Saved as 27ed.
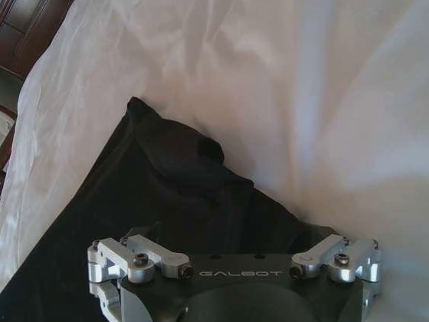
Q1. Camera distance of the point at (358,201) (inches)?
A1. 6.5

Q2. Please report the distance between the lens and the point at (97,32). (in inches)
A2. 28.2

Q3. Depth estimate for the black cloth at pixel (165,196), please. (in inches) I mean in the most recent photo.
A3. 10.7

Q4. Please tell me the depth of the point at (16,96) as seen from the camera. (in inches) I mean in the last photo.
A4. 108.7

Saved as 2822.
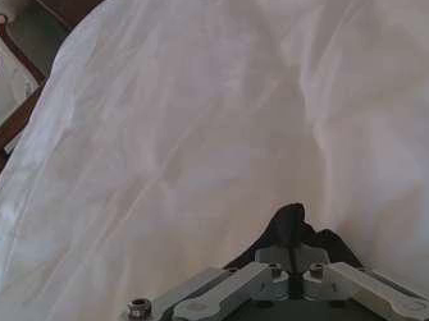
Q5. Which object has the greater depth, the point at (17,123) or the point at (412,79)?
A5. point at (17,123)

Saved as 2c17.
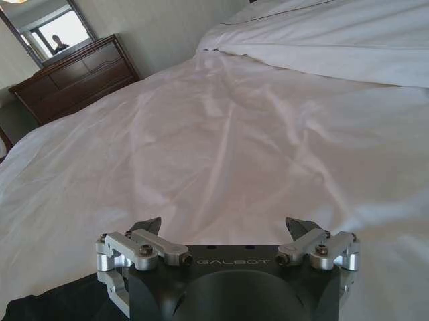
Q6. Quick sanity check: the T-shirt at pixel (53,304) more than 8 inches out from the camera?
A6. Yes.

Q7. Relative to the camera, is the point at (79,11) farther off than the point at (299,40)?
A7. Yes.

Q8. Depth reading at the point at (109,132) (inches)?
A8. 30.2

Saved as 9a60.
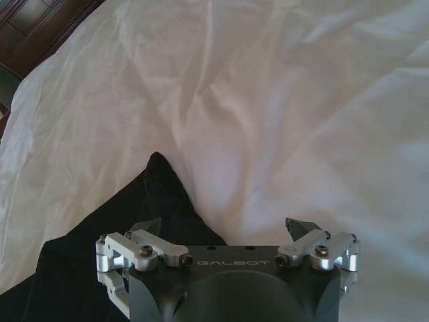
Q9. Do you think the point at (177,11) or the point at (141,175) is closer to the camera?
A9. point at (141,175)

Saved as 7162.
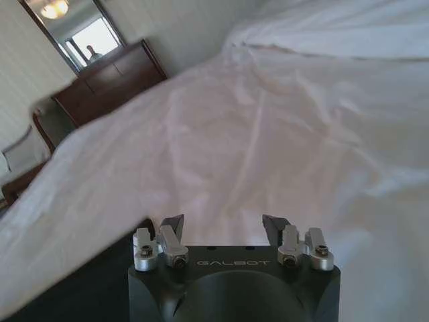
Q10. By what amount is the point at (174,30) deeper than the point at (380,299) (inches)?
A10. 111.3

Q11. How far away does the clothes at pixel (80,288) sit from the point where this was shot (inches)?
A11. 14.1

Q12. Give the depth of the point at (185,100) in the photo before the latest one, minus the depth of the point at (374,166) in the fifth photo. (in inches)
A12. 5.5

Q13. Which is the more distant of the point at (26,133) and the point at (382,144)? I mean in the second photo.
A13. point at (26,133)

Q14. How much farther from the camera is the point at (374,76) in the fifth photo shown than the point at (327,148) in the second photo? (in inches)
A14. 3.4

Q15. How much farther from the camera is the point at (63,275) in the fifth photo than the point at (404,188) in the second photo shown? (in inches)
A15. 6.2

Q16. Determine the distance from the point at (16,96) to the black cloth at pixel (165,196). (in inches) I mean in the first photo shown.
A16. 123.2

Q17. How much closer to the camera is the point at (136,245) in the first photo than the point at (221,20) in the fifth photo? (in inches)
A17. 113.4

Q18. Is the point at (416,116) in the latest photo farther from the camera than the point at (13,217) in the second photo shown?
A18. No.

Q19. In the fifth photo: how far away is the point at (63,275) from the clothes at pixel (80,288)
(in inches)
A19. 2.7

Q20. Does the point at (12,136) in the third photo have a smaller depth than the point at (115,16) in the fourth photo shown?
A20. No.

